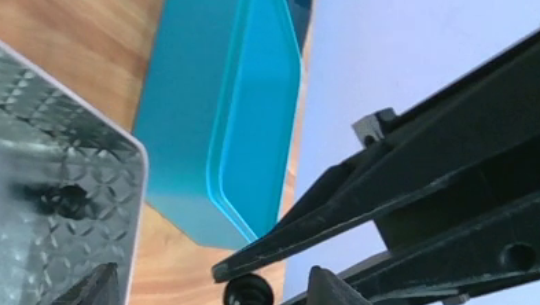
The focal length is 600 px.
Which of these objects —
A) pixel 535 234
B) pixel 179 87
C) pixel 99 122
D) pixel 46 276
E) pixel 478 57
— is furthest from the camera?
pixel 478 57

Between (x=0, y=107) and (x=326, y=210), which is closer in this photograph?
(x=326, y=210)

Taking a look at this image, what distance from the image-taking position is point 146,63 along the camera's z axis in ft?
1.239

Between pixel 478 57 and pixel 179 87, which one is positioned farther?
pixel 478 57

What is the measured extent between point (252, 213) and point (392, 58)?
0.505 meters

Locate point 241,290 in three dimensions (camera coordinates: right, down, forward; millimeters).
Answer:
(-9, 40, 169)

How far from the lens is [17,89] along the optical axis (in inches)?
8.10

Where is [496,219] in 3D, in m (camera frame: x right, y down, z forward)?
(0.063, 0.019, 0.170)

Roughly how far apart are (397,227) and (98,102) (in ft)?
0.618

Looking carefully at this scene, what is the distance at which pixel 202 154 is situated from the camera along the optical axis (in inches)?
13.72

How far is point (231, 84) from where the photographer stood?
364 mm

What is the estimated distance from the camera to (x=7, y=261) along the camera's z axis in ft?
0.808

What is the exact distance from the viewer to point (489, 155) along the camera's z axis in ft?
0.565

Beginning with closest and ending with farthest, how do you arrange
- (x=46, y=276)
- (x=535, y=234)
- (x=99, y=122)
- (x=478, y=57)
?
(x=535, y=234) < (x=99, y=122) < (x=46, y=276) < (x=478, y=57)

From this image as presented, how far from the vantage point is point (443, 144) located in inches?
6.90

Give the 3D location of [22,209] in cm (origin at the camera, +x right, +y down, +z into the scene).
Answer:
(-11.0, 2.5, 25.5)

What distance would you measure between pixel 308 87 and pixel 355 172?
2.505 ft

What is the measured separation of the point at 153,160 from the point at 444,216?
0.673 ft

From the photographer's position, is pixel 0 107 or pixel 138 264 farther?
pixel 138 264

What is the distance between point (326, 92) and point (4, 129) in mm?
742

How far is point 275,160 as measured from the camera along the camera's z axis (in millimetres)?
533

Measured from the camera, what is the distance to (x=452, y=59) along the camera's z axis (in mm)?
919

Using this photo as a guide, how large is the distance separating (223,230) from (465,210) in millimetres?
259
